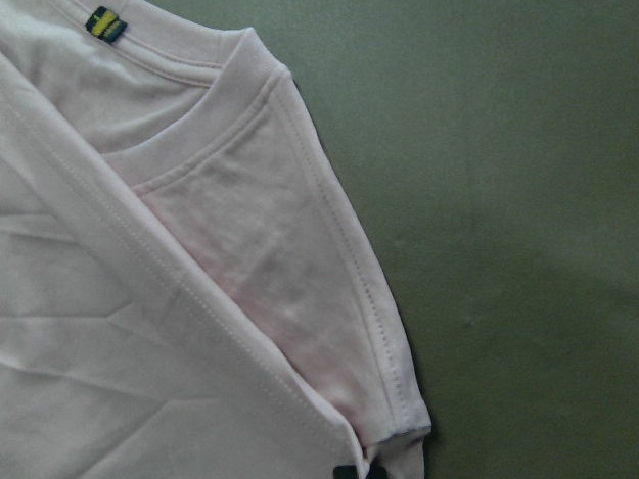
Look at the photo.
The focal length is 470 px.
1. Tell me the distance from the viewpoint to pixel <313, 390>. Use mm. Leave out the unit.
164
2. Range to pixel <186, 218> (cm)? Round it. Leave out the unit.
18
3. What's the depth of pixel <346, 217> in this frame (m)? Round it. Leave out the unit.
0.17
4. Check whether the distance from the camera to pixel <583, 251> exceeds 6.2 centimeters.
Yes.
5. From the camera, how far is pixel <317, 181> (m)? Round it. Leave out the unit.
0.17
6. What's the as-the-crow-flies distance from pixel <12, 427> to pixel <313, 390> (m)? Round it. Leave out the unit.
0.13
